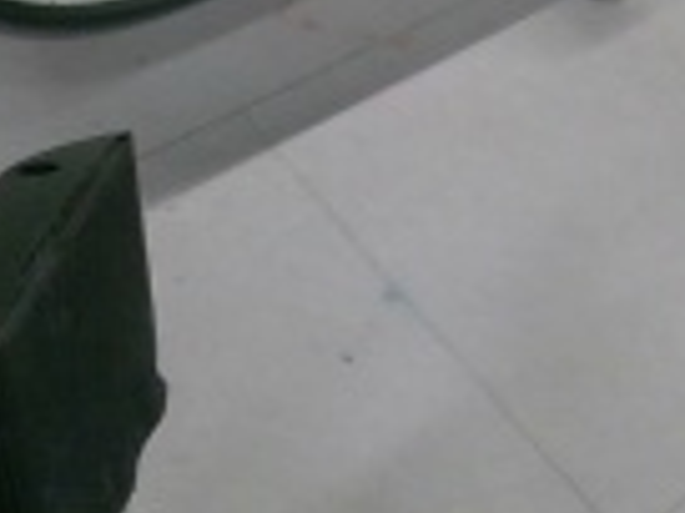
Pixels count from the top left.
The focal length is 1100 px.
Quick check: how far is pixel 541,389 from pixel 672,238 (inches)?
1.4 inches
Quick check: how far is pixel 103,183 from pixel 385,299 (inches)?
2.7 inches
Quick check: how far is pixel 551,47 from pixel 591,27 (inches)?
0.4 inches
